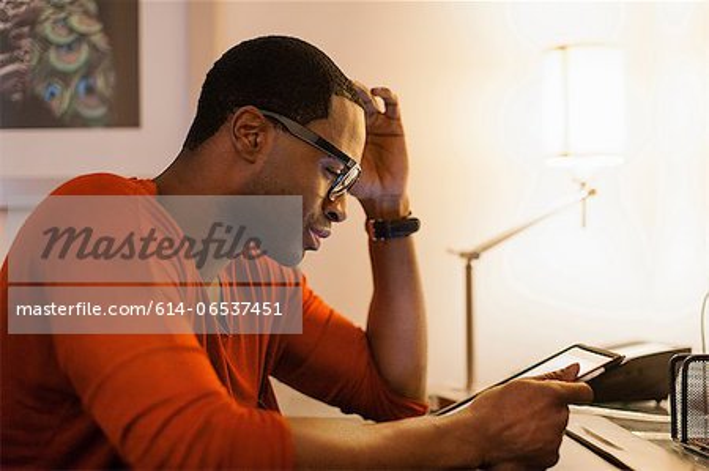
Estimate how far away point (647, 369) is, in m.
1.192
